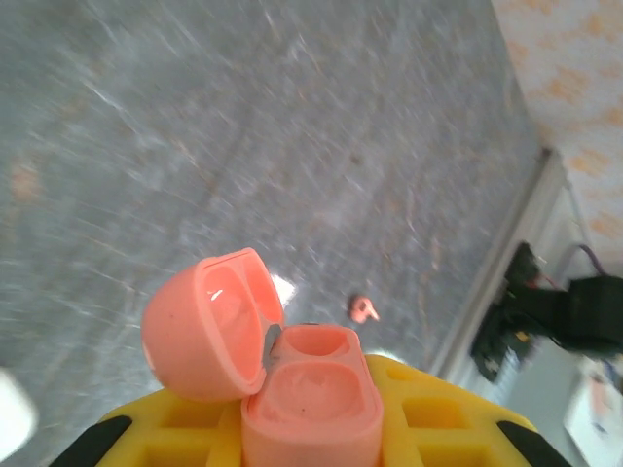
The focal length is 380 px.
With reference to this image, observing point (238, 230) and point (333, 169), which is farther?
point (333, 169)

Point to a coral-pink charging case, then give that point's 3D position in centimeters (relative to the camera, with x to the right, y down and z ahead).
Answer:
(311,389), at (0.1, 2.6, 6.5)

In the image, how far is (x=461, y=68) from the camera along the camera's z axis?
45.1cm

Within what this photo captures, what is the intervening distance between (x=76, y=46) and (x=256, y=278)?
18.9 centimetres

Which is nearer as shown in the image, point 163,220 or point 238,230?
point 163,220

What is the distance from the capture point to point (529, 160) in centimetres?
56.9

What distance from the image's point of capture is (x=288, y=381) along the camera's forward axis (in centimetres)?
6.5

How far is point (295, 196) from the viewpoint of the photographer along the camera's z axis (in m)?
0.29

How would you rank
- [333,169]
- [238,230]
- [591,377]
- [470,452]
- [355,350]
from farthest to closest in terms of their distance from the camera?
[591,377] → [333,169] → [238,230] → [355,350] → [470,452]

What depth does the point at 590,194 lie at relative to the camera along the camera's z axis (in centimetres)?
66.2

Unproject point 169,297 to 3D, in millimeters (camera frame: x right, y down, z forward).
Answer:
(-19, 9, 54)

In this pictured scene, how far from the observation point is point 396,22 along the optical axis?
0.37 metres

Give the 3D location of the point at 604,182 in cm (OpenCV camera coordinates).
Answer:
(49.8, -8.7, 63.5)

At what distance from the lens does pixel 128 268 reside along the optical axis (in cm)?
21.8

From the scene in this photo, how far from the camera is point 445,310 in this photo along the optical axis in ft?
1.38

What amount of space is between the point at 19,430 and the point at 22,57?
178 millimetres

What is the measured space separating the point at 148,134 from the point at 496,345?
0.47 m

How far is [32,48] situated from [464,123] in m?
0.42
